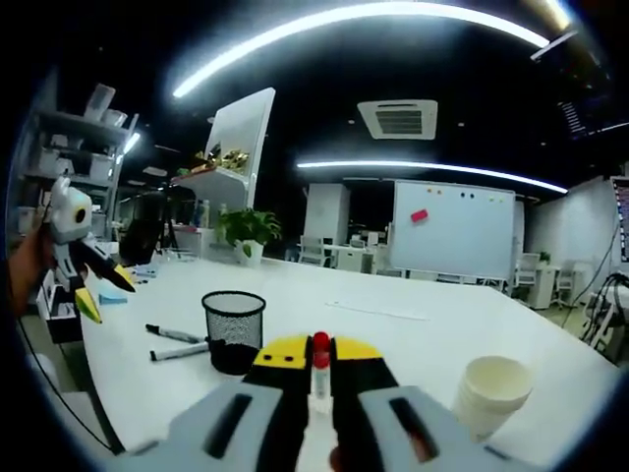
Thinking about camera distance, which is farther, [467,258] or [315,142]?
[315,142]

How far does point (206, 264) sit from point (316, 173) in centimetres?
499.0

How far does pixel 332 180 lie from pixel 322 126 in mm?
2767

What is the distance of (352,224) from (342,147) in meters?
2.838

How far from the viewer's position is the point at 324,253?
3.793 meters

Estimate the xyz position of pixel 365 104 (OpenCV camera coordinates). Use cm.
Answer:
(48.9, -153.5, 203.0)

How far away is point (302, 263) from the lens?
145.58 inches

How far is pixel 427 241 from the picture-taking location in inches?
47.53

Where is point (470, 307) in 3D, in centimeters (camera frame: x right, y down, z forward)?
(49.5, 23.9, 53.7)

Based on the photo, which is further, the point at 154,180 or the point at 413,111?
the point at 154,180

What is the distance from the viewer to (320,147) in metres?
3.789

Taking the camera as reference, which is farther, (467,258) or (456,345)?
(467,258)

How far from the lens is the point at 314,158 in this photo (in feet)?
14.323

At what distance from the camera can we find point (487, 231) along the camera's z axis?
1018 mm

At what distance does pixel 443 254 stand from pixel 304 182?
5.225 meters

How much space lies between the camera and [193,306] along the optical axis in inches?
15.71

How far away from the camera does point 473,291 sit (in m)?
0.746
